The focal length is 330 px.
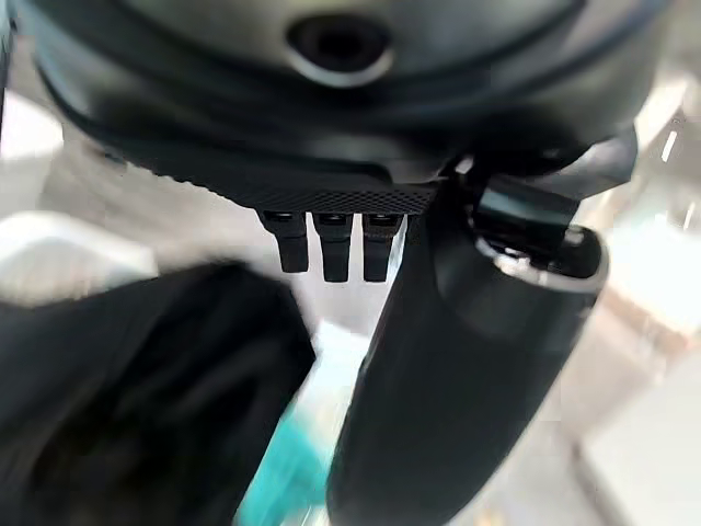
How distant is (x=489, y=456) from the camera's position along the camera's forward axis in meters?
0.078

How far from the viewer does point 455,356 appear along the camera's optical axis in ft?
0.219

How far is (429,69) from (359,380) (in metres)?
0.074

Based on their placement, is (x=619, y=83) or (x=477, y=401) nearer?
(x=619, y=83)

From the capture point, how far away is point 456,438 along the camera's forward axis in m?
0.077

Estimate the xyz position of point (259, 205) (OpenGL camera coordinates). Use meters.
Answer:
(-0.026, 0.017, -0.080)

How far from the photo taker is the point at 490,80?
1.75 inches

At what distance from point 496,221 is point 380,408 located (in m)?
0.052

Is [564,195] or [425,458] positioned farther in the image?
[425,458]

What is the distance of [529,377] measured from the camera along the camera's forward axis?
0.216 feet

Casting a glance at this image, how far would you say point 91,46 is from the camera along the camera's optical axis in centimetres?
4.2

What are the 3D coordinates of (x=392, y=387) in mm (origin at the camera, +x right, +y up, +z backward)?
(6, -26, -78)

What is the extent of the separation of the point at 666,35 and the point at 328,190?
0.185 ft

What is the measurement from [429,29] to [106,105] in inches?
1.85

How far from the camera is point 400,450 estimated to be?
84 millimetres

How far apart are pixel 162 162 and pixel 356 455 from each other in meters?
0.085

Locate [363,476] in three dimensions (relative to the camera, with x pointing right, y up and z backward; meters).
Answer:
(-0.001, -0.056, -0.093)

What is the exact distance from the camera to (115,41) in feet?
0.134

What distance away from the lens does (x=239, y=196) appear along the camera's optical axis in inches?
2.93

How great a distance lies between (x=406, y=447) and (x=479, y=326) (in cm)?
4.1
